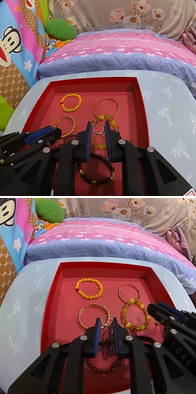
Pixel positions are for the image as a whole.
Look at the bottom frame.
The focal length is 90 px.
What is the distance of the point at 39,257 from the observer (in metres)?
0.317

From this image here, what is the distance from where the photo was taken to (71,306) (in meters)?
0.184

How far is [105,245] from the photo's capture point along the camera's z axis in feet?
1.072

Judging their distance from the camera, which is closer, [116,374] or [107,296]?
[116,374]

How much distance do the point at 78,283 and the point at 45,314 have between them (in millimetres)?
117

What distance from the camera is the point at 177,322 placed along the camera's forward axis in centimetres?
6.9

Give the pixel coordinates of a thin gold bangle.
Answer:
[129, 285]

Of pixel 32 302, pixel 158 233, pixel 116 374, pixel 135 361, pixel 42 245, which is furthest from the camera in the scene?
pixel 158 233

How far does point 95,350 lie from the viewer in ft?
0.216

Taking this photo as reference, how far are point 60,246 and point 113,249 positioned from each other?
8.30 inches

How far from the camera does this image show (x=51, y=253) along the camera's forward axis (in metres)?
0.319

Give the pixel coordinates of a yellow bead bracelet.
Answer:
(89, 296)

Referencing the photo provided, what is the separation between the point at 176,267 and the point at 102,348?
1.798 ft

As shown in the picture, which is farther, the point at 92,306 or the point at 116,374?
the point at 92,306

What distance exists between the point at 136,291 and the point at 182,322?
0.492 ft

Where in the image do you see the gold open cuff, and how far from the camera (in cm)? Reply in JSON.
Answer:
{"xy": [80, 317], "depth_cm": 17.2}

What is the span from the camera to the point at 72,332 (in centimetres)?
15.2

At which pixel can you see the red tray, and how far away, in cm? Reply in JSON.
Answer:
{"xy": [50, 303], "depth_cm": 14.2}

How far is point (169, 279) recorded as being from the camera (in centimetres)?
28.1

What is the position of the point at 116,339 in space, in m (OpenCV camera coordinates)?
(0.017, 0.040, 0.078)

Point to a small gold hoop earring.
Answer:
[106,326]

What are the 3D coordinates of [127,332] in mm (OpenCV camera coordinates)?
(29, 37, 86)
